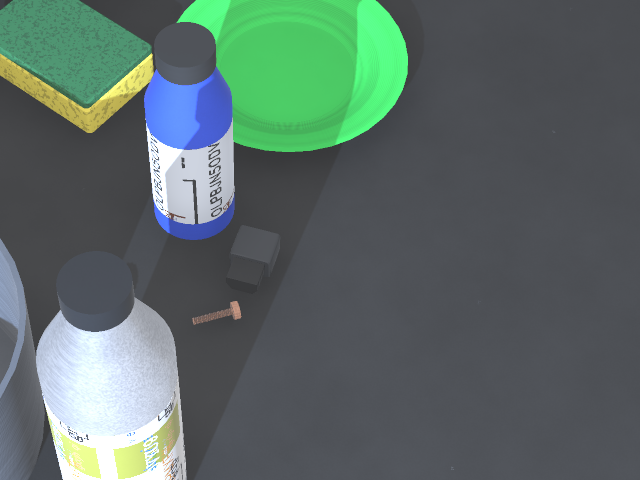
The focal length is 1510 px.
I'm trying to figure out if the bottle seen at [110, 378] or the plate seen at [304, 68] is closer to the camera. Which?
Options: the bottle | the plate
the bottle
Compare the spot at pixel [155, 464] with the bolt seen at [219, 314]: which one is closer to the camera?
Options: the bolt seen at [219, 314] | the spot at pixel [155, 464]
the spot at pixel [155, 464]
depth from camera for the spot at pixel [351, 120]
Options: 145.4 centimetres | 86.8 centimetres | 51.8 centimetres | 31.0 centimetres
86.8 centimetres
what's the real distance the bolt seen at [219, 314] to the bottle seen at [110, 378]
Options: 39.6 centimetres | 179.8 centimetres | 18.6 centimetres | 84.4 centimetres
18.6 centimetres
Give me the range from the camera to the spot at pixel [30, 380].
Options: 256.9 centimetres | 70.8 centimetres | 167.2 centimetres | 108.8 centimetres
70.8 centimetres
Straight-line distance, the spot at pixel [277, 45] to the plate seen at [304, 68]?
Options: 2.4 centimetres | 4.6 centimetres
2.4 centimetres
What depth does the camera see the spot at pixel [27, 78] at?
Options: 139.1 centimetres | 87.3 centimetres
87.3 centimetres
